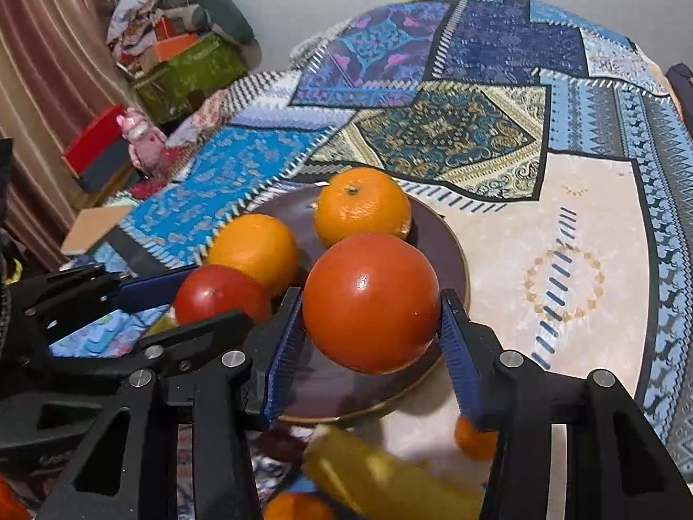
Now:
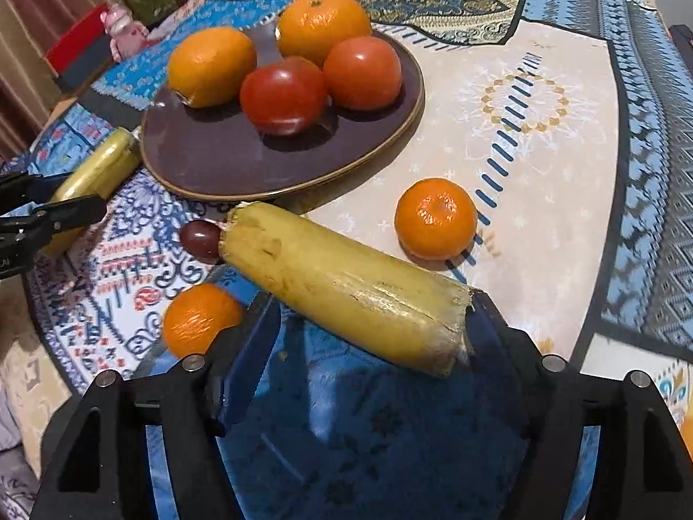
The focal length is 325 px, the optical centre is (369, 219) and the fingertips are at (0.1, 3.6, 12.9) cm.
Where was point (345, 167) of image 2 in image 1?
[409, 387]
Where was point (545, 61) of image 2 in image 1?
[580, 221]
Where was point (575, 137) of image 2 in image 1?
[610, 319]
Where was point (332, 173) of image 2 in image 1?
[398, 394]
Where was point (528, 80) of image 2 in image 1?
[567, 255]
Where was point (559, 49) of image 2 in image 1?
[589, 192]
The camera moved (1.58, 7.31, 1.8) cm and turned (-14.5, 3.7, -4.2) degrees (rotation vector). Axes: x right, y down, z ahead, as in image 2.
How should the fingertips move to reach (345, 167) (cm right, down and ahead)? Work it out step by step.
Match in image 1: (409, 387)
Lens distortion: too large to triangulate
Depth by eye ≈ 15.4 cm
Right of the camera = (x - centre x) × depth / focal length = (345 - 369) × 15.4 / 325 = -1.1 cm
Down from the camera = (y - centre y) × depth / focal length = (167 - 219) × 15.4 / 325 = -2.5 cm
From the fingertips = (right, down, depth) - fingertips = (-1.1, -2.5, 15.4) - (0.1, 3.6, 12.9) = (-1.2, -6.1, 2.5) cm
If I closed now, would that point be between the fingertips? no
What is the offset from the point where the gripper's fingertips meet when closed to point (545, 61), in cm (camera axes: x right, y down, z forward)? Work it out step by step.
Match in image 1: (580, 221)
Lens distortion: too large to triangulate
Depth by eye ≈ 18.8 cm
Right of the camera ≈ 12.7 cm
Down from the camera ≈ -11.3 cm
From the fingertips = (right, down, depth) - fingertips = (12.7, -11.3, 18.8) - (0.1, 3.6, 12.9) = (12.6, -14.9, 5.9) cm
If I closed now, would that point be between the fingertips? no
